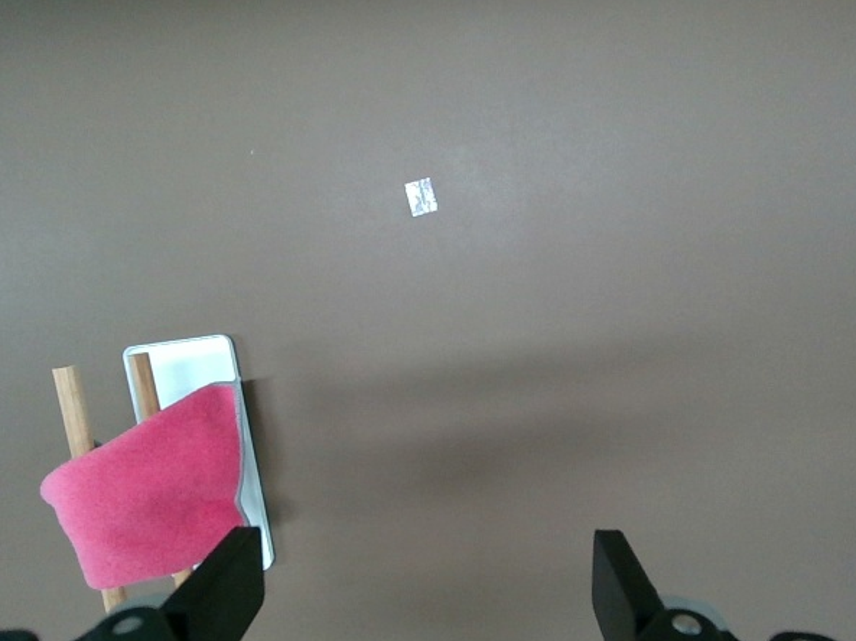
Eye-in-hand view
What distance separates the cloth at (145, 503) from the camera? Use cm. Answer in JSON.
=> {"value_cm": 43.2}
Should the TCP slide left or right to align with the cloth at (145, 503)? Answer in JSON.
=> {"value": "left"}
